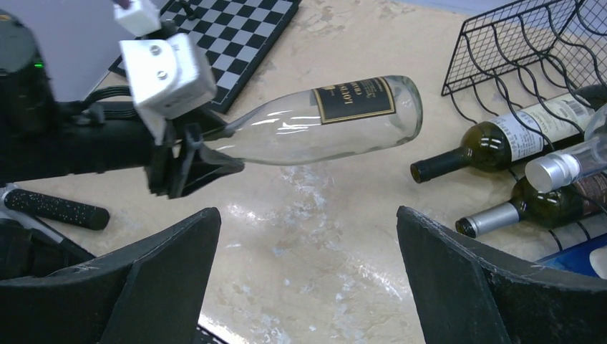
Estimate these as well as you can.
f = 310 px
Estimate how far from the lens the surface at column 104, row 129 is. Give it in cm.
around 23.1 cm
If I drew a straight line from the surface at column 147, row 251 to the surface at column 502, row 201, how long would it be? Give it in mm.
around 484 mm
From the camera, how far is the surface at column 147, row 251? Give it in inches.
around 3.5 in
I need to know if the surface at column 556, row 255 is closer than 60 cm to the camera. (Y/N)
Y
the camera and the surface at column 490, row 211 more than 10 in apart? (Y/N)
Y
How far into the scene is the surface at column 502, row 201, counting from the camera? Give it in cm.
around 44.7 cm
